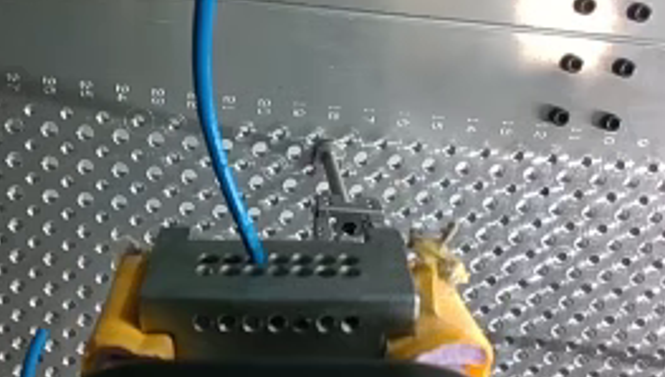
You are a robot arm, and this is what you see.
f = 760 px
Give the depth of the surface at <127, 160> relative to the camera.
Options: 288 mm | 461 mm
461 mm

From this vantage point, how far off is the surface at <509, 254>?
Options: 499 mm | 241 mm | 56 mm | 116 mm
499 mm

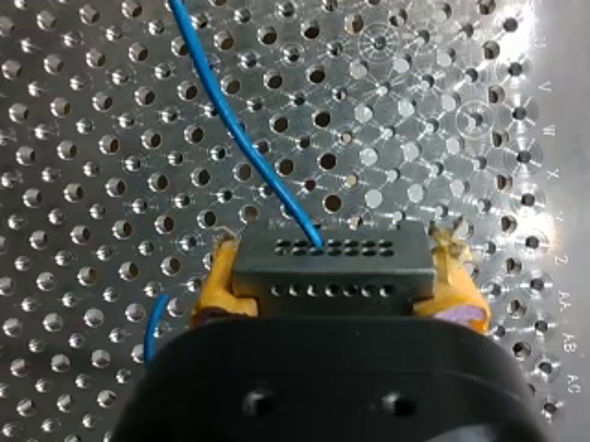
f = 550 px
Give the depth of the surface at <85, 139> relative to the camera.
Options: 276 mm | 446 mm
276 mm

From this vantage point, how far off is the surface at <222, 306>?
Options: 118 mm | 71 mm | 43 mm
118 mm

